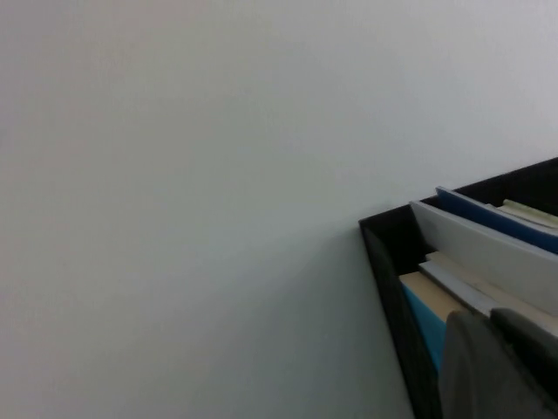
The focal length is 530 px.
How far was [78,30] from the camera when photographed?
1.712ft

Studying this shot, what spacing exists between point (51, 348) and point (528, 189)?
0.543m

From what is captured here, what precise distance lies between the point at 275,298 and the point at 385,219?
15.1cm

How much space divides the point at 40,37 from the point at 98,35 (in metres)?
0.055

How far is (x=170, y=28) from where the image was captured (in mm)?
531

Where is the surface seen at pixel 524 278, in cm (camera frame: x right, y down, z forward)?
(17.0, 4.4, 37.2)

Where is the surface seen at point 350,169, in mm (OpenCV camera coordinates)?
(77, -50, 582)

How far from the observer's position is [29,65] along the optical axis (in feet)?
1.714

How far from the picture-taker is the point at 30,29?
0.518 m

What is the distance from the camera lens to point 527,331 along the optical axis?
102mm

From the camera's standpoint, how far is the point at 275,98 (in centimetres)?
55.8

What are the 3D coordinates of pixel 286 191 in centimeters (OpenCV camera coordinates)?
(0.6, -2.6, 57.8)

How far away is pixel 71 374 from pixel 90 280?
0.105 meters

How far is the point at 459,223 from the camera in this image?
44.4cm

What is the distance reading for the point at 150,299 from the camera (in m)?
0.569

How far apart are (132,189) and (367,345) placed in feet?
1.053

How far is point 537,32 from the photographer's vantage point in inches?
22.48

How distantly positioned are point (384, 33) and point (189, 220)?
282 mm
